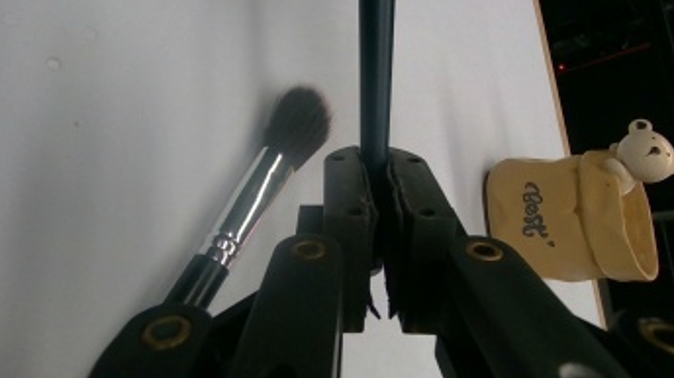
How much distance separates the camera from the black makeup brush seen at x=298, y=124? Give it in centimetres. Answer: 16.4 centimetres
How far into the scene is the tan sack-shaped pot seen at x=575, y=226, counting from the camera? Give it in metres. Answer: 0.232 metres
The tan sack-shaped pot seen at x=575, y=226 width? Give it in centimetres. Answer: 9.9 centimetres
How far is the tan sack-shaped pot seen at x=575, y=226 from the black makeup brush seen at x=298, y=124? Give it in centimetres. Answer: 16.8 centimetres
